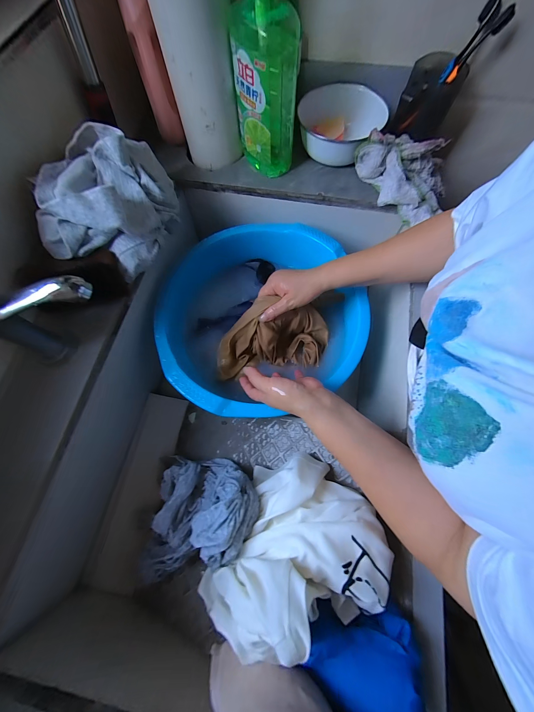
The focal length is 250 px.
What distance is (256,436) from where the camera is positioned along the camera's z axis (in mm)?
423

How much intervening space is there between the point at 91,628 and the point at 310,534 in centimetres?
35.9

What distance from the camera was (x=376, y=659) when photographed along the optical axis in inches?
9.00

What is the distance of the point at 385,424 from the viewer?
0.405 metres

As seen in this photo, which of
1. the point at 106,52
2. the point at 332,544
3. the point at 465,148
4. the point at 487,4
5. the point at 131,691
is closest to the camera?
the point at 332,544

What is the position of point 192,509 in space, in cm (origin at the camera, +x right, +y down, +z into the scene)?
(-11.7, 24.2, 39.2)

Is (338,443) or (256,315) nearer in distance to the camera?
(338,443)

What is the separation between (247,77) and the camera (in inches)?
14.12

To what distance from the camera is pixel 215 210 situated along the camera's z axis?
55.3 centimetres

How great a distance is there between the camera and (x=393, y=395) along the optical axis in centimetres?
41.0

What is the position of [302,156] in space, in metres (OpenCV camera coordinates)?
(0.072, -0.403, 0.501)

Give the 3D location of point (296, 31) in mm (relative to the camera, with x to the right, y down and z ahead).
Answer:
(40, -435, 332)

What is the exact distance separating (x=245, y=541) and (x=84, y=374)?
31.7 cm

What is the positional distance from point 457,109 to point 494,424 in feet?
2.140

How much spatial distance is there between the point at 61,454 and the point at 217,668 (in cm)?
30.2

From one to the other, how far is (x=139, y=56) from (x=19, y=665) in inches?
32.85

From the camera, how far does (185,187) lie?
1.638ft

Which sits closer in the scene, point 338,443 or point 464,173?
point 338,443

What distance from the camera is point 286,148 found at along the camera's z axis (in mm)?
478

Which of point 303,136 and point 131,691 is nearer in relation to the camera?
point 131,691

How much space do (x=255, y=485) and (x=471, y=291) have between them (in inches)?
13.54

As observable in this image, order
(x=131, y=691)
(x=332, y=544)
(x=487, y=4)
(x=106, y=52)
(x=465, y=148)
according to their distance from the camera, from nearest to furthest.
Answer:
(x=332, y=544) → (x=131, y=691) → (x=487, y=4) → (x=106, y=52) → (x=465, y=148)

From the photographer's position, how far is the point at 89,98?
38.1 cm
